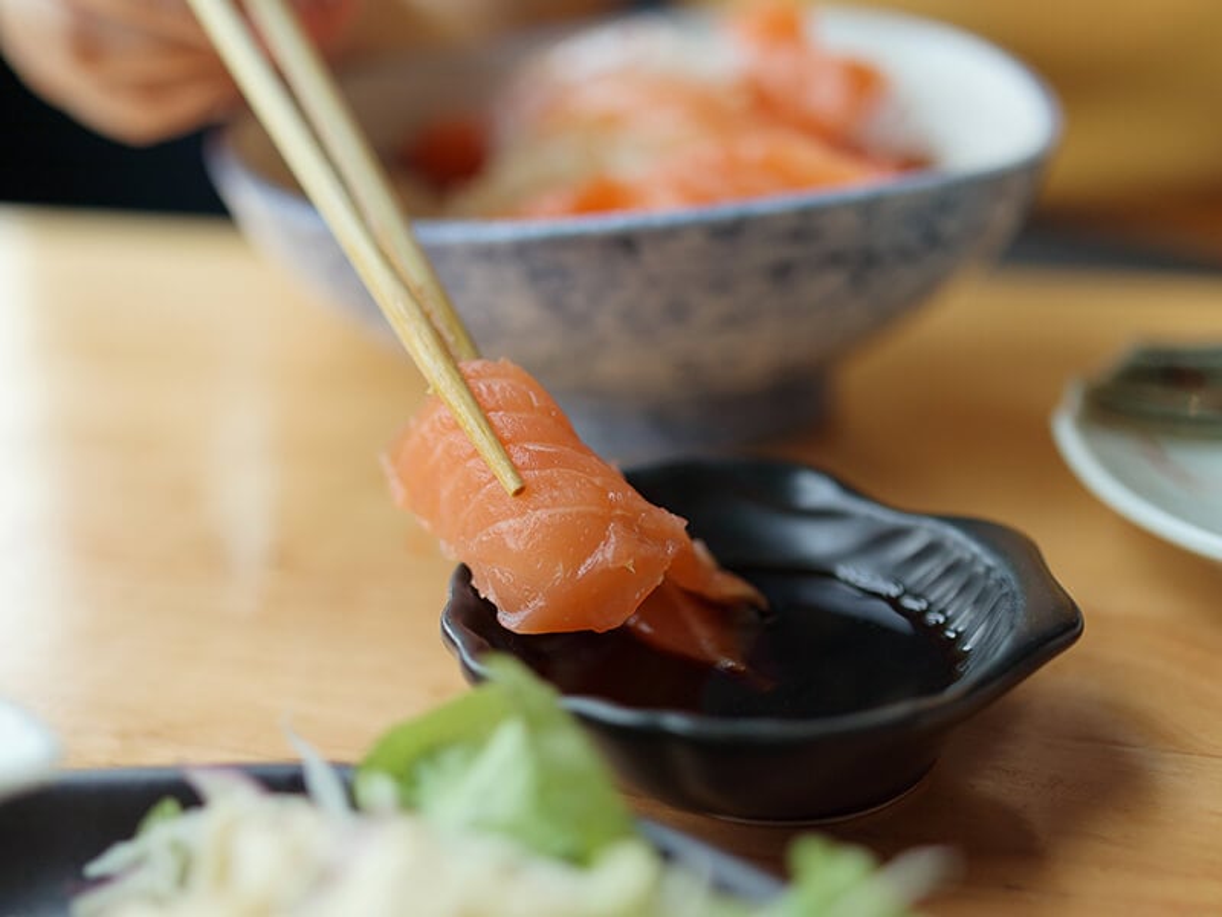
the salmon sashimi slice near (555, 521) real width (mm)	31
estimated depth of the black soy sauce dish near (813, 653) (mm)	375
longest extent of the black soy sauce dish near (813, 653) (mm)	100
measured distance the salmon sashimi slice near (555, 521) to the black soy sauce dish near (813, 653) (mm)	51
